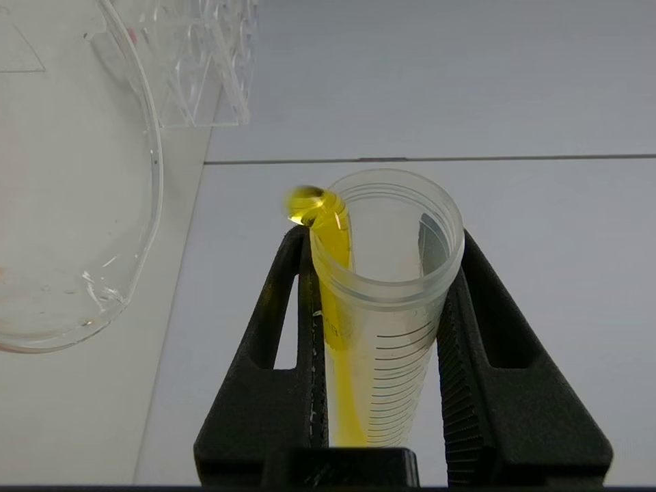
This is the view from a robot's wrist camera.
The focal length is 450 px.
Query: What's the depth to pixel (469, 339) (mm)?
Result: Close to 86 millimetres.
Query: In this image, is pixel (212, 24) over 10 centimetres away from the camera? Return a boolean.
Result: True
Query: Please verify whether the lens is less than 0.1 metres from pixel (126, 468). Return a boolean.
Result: False
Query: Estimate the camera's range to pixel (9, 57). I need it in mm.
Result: Estimated at 205 millimetres.
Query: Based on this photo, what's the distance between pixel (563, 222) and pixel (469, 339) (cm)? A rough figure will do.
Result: 33 centimetres
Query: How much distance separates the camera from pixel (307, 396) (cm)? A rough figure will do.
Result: 8 centimetres.
